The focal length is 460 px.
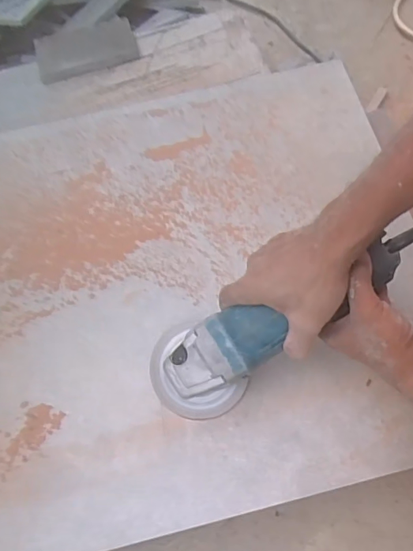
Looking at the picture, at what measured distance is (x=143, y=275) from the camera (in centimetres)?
57.4

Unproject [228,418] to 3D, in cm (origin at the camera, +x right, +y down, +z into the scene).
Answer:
(2.4, 15.3, 47.2)

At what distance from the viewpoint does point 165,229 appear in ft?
1.981

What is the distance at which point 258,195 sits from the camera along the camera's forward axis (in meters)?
0.608

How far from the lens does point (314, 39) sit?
89.9cm

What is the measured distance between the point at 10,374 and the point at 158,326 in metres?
0.174

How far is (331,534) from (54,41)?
0.836 meters

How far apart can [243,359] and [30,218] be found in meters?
0.382

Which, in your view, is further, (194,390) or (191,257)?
(191,257)

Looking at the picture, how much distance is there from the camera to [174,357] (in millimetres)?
440

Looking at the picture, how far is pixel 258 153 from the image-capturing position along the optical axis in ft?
2.107

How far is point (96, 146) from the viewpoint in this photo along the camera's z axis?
0.693 metres

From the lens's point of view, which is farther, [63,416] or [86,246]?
[86,246]

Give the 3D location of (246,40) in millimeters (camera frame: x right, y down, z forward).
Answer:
(69, -356, 765)

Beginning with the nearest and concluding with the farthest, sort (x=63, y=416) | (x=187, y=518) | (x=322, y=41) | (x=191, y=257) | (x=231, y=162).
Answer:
(x=187, y=518)
(x=63, y=416)
(x=191, y=257)
(x=231, y=162)
(x=322, y=41)

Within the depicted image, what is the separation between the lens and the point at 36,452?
489mm

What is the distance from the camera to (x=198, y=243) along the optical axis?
0.586m

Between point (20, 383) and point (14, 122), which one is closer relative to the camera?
point (20, 383)

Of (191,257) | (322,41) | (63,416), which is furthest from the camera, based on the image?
(322,41)

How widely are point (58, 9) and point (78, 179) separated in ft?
1.362

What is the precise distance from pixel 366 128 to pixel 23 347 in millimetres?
516

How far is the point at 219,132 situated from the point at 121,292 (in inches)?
10.52

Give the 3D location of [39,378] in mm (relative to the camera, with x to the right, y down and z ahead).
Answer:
(-183, 119, 532)
